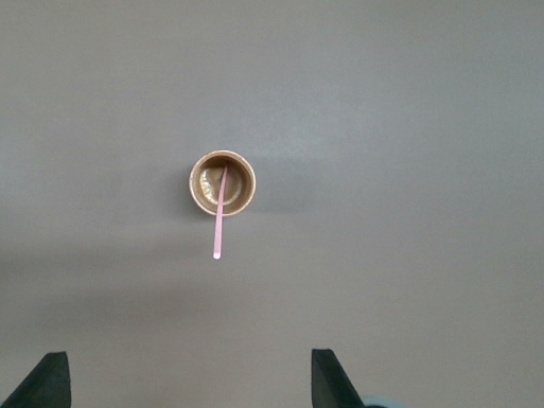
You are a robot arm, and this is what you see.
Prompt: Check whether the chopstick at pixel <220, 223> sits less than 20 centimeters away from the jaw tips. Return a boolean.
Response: false

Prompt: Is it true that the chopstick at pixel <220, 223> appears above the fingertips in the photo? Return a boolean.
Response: true

